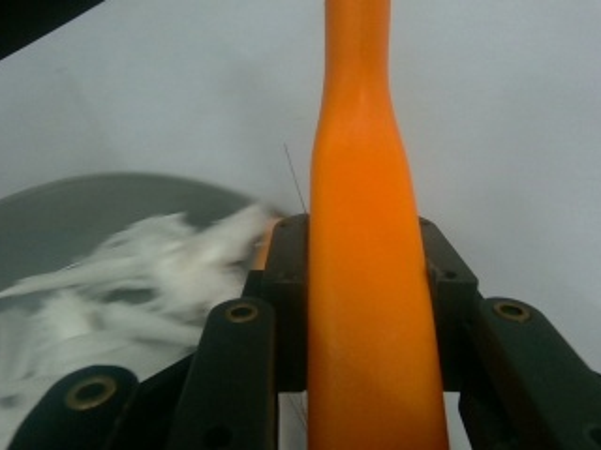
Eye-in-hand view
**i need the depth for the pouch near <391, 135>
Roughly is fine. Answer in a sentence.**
No pouch in view, so I can't say.

